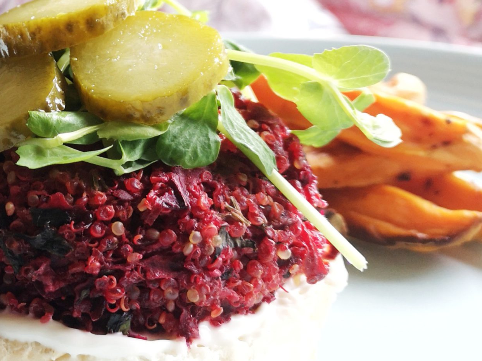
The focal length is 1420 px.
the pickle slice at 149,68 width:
3.1 centimetres
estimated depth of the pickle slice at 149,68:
29.0 centimetres
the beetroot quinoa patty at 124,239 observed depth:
27.7 centimetres
